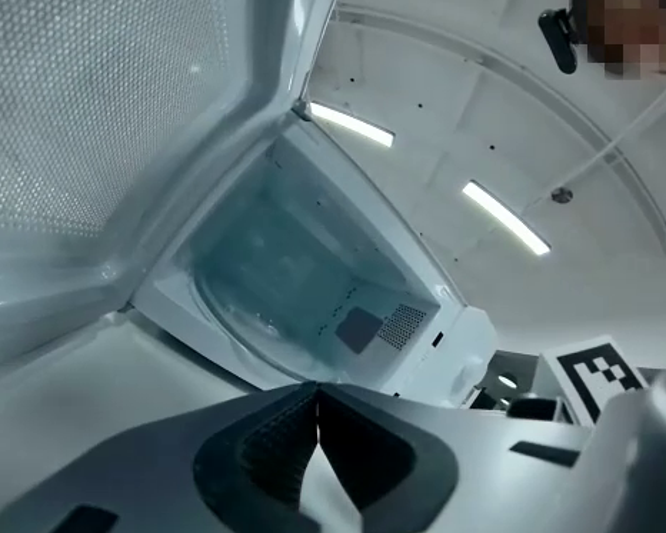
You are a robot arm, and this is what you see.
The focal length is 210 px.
Operator: At what distance from the camera does point column 190, row 372 appear?
Robot: 16.2 centimeters
Operator: Is point column 180, row 95 less than 2.8 centimeters out from the lens? True or false?
Robot: false
Operator: Is point column 390, row 163 out past 700 centimeters from the camera? True or false?
Robot: false
Operator: depth check: point column 319, row 190 beyond point column 412, row 202? True or false?
Robot: false
Operator: At what distance from the camera does point column 470, row 122 appear?
Robot: 212.9 centimeters
Operator: Quick one: depth of point column 356, row 236?
Robot: 34.2 centimeters
Operator: Straight-line distance, point column 470, row 122 to point column 390, row 163?
Robot: 155.6 centimeters
Operator: Distance between point column 356, row 236 and point column 190, row 372 please
Robot: 28.6 centimeters
